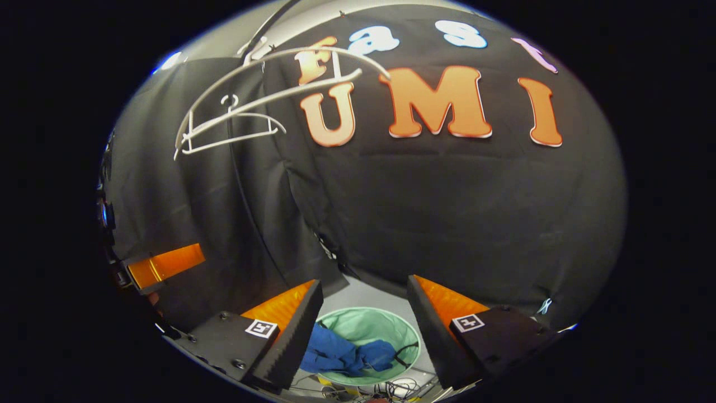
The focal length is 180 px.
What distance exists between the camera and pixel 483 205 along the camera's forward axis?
21.59 inches

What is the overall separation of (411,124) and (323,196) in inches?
25.49

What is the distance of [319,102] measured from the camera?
724mm

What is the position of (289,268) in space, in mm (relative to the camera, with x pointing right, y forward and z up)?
(-415, 925, -419)

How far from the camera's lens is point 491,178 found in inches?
19.68

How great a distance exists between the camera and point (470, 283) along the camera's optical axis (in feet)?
2.228

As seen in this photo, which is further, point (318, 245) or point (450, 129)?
point (318, 245)

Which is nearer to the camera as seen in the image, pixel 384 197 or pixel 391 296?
pixel 384 197

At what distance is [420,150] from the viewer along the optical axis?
60.5cm

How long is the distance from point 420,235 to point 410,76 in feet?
2.433

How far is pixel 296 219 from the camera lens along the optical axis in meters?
0.998

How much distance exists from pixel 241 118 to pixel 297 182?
0.553 metres

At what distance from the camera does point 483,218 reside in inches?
22.18

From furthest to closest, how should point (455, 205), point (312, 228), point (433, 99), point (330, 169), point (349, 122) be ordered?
point (312, 228) → point (330, 169) → point (349, 122) → point (455, 205) → point (433, 99)

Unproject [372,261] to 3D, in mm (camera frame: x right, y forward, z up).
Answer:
(63, 950, -354)

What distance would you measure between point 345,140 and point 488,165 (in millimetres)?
599

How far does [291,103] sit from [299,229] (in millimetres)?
829

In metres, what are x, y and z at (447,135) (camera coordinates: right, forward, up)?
(0.302, 0.530, 0.276)

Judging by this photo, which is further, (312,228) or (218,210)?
(312,228)

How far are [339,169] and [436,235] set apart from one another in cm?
55.1

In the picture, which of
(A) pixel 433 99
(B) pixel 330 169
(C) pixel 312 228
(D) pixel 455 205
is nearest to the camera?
(A) pixel 433 99

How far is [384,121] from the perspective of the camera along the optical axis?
24.67 inches

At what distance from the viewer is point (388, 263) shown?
0.892 m
